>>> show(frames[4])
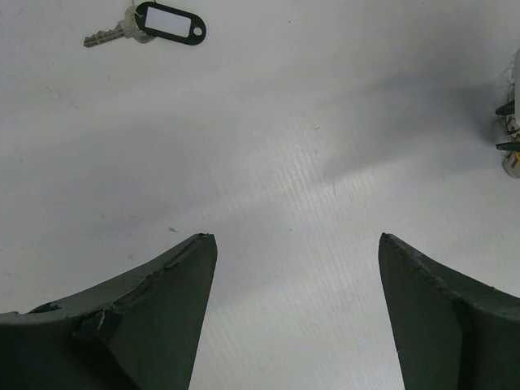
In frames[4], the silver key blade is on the left.
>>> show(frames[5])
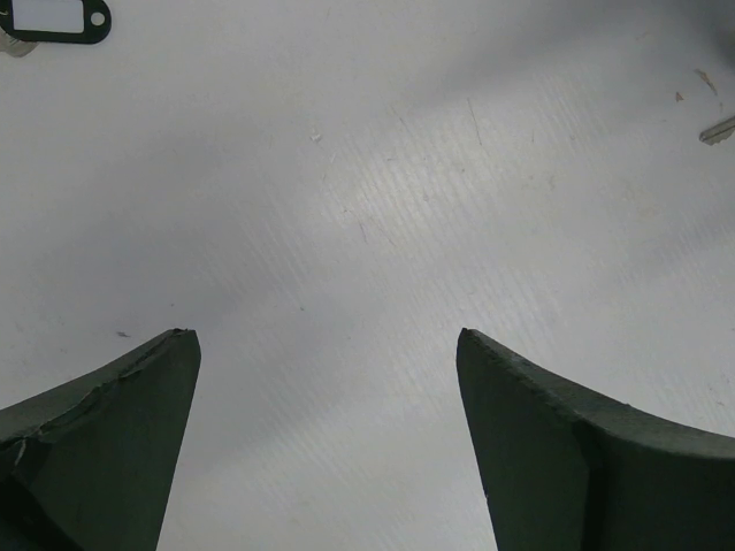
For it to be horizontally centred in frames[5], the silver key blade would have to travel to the left.
